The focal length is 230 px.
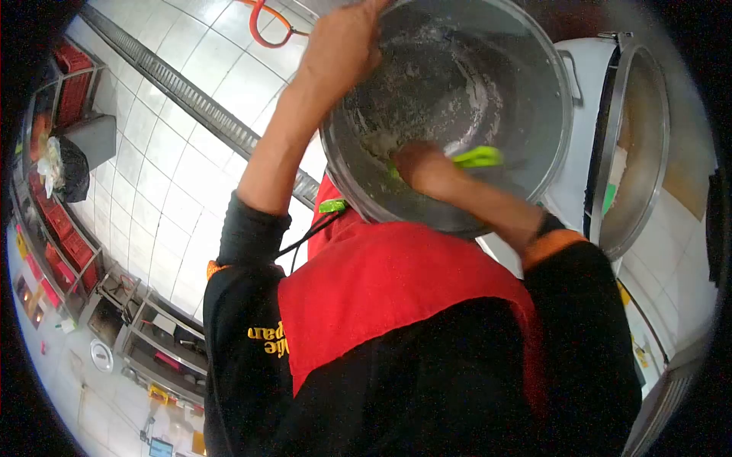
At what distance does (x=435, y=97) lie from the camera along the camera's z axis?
1.440 feet

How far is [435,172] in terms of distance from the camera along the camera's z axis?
0.273m

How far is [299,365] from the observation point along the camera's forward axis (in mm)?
134

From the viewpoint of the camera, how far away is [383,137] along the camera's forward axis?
18.63 inches

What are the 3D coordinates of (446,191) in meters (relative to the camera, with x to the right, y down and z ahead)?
(0.095, -0.044, 0.265)

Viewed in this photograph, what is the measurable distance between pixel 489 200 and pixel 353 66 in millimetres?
195

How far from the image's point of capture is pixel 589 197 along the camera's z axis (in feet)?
0.758

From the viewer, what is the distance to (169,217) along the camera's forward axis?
47.95 inches

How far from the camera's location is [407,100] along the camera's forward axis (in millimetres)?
443

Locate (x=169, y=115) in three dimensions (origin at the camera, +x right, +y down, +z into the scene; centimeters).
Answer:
(-118.8, -68.0, 90.2)

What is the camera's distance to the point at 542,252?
8.34 inches

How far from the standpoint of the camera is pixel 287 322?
0.535ft

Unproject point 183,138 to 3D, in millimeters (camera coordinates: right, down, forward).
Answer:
(-1046, -516, 959)
